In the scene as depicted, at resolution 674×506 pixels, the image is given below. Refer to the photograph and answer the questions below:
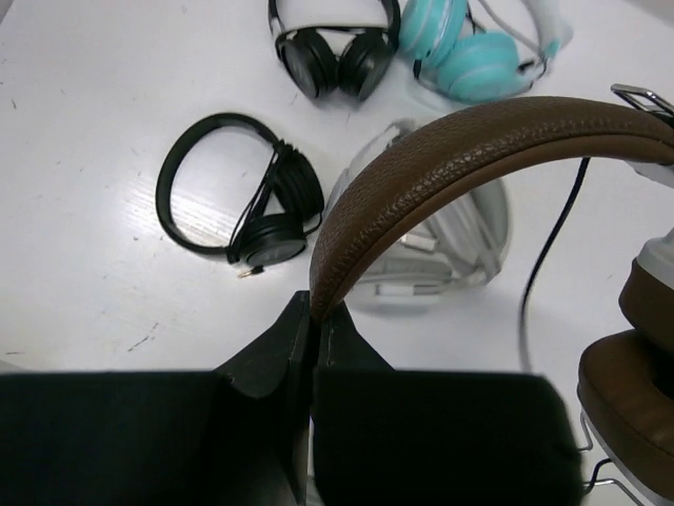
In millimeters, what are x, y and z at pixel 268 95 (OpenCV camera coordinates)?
(-77, -180, 459)

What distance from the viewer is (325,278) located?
111mm

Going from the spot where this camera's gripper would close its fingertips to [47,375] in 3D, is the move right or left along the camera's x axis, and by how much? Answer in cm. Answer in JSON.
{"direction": "left", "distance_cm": 1.9}

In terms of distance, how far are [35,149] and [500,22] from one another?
549 mm

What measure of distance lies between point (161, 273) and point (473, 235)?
12.90 inches

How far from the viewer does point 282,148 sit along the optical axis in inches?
15.90

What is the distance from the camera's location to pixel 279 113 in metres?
0.460

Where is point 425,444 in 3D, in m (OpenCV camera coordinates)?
(0.007, 0.014, 0.031)

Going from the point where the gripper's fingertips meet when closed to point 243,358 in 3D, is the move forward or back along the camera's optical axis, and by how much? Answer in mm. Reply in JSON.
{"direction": "back", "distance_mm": 62}

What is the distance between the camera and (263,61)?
18.14 inches

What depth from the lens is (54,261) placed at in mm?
416

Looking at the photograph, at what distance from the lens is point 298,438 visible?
8.6 cm

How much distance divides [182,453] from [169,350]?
0.435m

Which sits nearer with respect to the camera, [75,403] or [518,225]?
[75,403]

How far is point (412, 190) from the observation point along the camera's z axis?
99mm

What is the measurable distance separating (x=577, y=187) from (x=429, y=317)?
25.3 centimetres

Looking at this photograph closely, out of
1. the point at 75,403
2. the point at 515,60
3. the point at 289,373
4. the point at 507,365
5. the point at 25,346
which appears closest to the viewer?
the point at 75,403

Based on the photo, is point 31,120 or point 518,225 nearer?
point 31,120

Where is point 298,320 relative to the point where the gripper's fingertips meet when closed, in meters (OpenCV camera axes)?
(-0.005, 0.001, -0.035)

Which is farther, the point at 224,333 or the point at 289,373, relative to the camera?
the point at 224,333

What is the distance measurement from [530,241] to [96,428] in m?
0.530

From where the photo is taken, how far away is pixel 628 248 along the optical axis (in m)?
0.517

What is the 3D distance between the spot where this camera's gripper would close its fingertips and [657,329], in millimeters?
139

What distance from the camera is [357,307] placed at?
0.460 meters

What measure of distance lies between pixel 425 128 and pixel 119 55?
45.1 centimetres

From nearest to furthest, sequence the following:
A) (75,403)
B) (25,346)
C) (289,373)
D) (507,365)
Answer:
(75,403) < (289,373) < (25,346) < (507,365)

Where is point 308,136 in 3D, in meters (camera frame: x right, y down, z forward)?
(-0.033, -0.135, 0.464)
